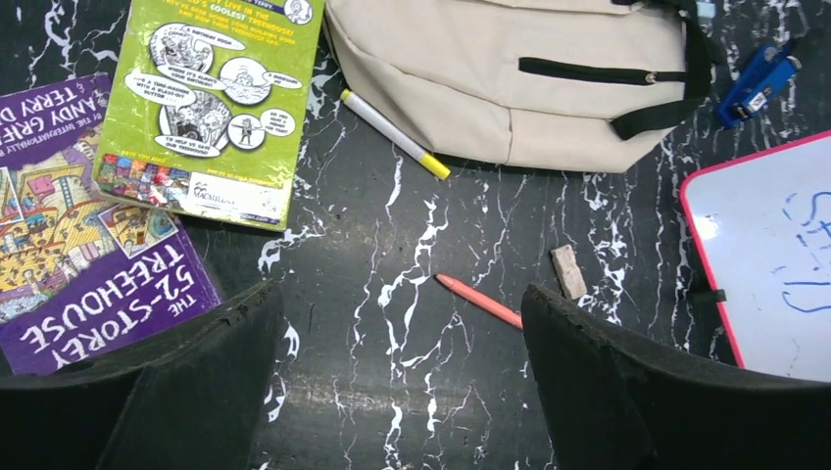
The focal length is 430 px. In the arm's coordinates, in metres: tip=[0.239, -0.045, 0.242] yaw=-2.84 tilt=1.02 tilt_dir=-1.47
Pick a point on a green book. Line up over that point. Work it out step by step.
Green book: at (211, 109)
Spot straight below the gripper: (323, 287)
Gap right in the image: about -0.091 m
Gap up in the image: about 0.132 m
Image right, in the arm's axes = (cos(yaw), sin(yaw)) = (cos(-2.84), sin(-2.84)) = (-0.955, -0.297)
Image up, in the arm's axes = (-sin(yaw), cos(yaw)) = (0.297, -0.955)
Move = gap right * image right + gap up * image up = -0.091 * (-0.955, -0.297) + 0.132 * (0.297, -0.955) = (0.126, -0.099) m
New position = tip + move = (0.239, -0.045) + (0.126, -0.099) = (0.365, -0.144) m
Length of the move = sqrt(0.126^2 + (-0.099)^2) = 0.160 m
Already lined up (within 0.02 m)? 0.160 >= 0.02, so no
